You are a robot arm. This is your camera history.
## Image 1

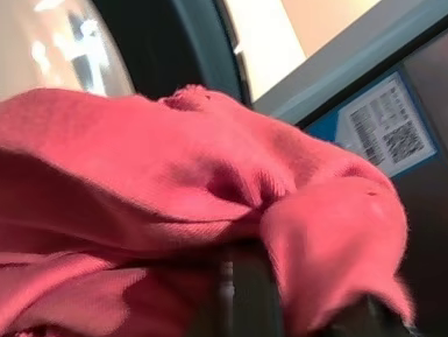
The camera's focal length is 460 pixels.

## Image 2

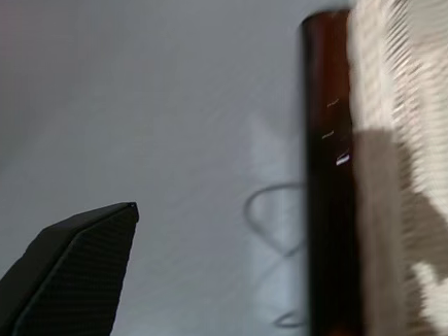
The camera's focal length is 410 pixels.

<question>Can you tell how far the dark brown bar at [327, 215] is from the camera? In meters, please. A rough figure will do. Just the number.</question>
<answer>0.22</answer>
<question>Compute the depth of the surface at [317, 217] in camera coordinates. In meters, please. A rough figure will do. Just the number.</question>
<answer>0.23</answer>
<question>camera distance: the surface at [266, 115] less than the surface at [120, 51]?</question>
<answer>Yes</answer>
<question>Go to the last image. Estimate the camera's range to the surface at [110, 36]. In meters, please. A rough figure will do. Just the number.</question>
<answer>0.74</answer>
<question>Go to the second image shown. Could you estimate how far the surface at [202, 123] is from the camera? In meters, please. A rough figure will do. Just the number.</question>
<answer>0.64</answer>
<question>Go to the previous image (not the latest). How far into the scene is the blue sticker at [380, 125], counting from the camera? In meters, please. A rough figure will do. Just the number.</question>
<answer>0.26</answer>
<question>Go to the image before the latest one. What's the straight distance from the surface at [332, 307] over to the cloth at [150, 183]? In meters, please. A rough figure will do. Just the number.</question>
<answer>0.05</answer>
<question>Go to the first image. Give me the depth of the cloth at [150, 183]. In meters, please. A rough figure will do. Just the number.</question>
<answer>0.11</answer>
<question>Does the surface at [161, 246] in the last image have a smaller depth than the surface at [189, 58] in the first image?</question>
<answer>No</answer>
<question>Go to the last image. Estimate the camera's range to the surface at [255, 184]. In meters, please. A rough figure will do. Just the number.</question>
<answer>0.61</answer>
